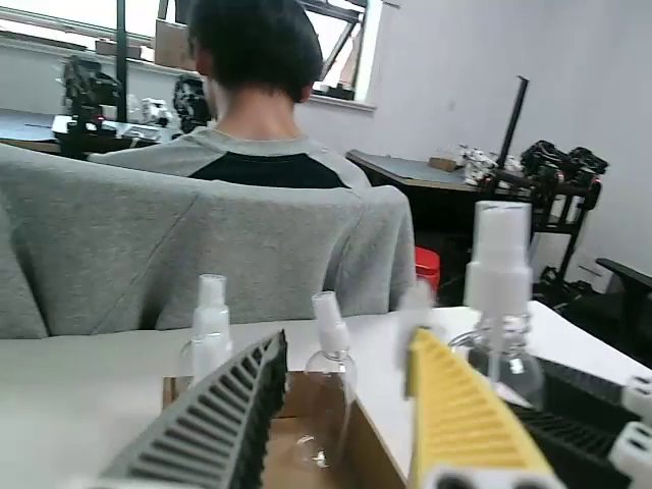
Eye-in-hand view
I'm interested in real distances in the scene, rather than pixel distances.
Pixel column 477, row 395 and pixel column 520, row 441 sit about 0.5 inches from each other.
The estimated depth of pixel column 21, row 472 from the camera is 14.1 inches.
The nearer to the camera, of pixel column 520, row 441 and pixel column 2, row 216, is pixel column 520, row 441.
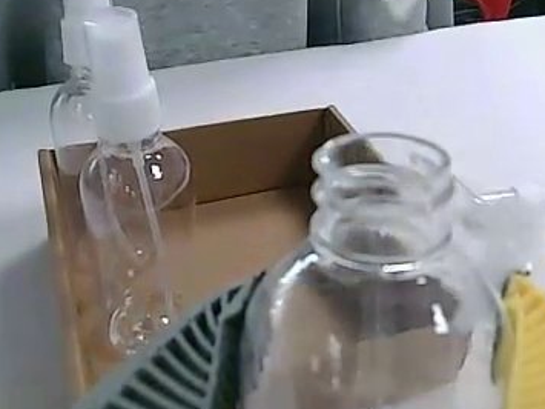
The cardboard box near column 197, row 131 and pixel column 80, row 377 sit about 6.2 inches from each other.
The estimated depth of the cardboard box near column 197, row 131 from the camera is 16.2 inches.
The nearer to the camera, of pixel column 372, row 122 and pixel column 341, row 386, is pixel column 341, row 386.
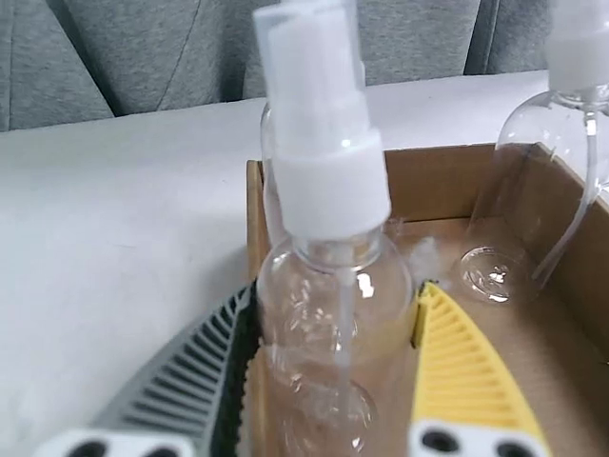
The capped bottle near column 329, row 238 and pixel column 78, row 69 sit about 15.5 inches from each other.
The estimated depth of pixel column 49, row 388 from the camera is 8.6 inches.
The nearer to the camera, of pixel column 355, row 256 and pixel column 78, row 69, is pixel column 355, row 256.
